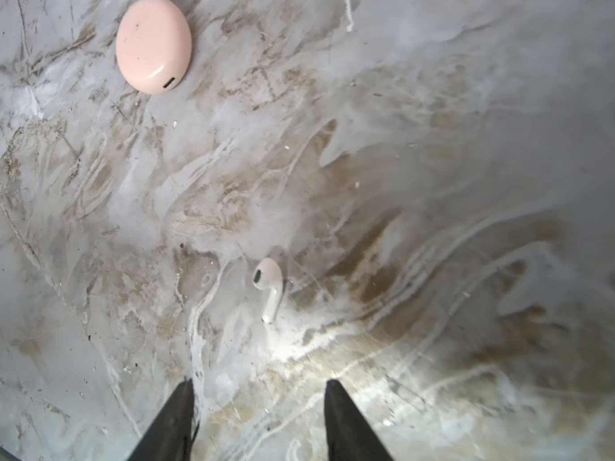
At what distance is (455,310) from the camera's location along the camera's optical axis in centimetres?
14.0

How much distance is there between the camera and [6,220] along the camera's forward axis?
0.23 metres

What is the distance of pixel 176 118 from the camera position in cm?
17.5

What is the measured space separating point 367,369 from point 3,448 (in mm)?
349

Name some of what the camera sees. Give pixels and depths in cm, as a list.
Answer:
- closed pink case [153, 44]: 15.5 cm

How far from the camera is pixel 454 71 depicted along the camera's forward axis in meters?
0.14

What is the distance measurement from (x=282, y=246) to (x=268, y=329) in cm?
4.3

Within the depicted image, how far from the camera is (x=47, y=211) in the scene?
0.21m

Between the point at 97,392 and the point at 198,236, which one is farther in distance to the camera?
the point at 97,392

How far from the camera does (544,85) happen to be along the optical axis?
0.13 m

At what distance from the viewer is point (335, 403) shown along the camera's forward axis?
0.08m

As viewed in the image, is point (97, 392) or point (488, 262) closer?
point (488, 262)

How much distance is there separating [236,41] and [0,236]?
0.880 feet

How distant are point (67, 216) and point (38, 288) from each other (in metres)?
0.07

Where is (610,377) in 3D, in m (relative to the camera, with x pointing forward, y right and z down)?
(0.128, 0.106, 0.049)

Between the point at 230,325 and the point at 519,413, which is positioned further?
the point at 230,325

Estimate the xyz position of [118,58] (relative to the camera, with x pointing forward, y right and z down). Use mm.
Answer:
(163, -114, -97)

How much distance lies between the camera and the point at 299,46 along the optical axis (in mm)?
153
